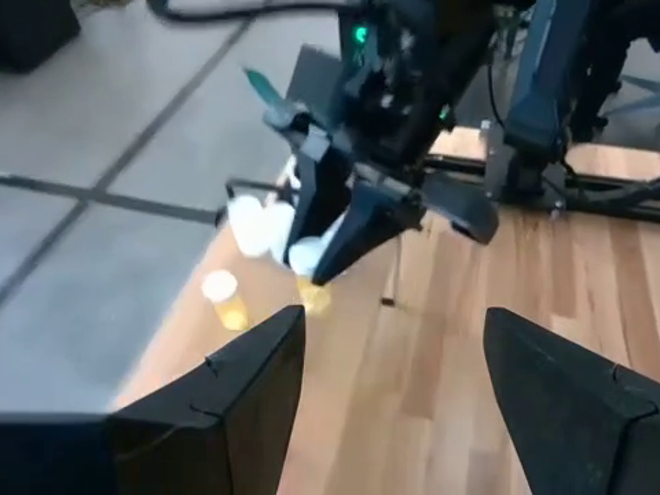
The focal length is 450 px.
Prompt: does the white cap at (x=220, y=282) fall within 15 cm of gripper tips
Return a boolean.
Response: false

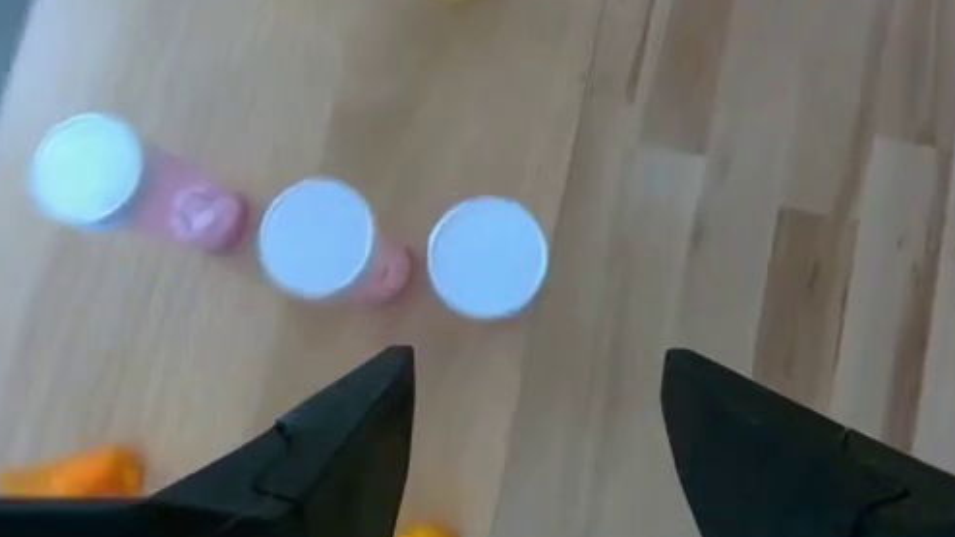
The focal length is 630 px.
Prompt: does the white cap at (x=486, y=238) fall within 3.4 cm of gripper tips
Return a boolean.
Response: false

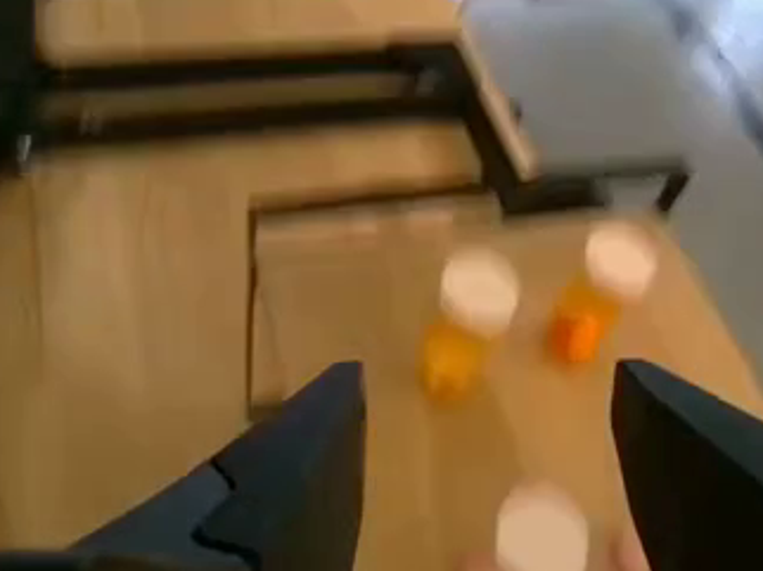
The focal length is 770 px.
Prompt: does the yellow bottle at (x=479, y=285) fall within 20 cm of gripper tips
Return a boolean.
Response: true

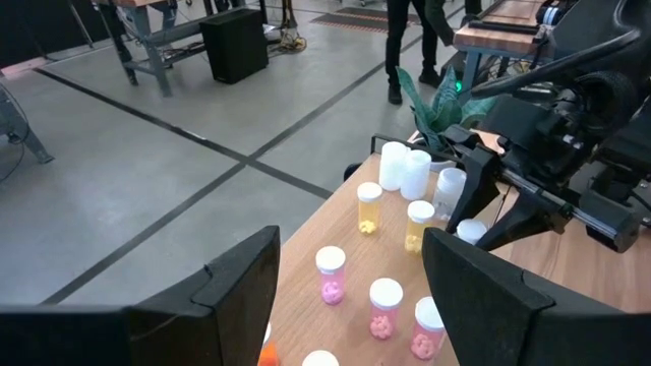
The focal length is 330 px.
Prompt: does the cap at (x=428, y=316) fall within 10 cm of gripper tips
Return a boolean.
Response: false

